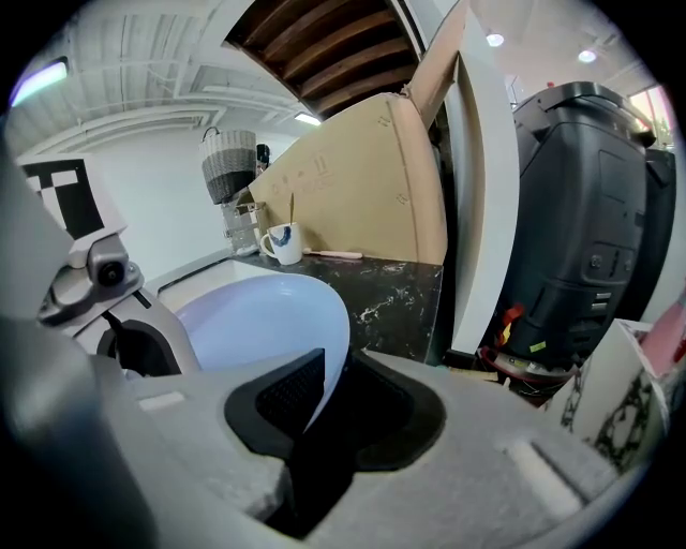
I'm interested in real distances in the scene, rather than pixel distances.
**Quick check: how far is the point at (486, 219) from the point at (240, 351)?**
About 57.4 cm

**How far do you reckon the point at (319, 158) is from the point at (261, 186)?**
About 26.1 cm

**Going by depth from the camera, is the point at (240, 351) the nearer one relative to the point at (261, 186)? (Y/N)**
Y

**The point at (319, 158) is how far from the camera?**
About 27.6 cm

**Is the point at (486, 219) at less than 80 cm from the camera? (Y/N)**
Y

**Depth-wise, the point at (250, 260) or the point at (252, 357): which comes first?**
The point at (252, 357)

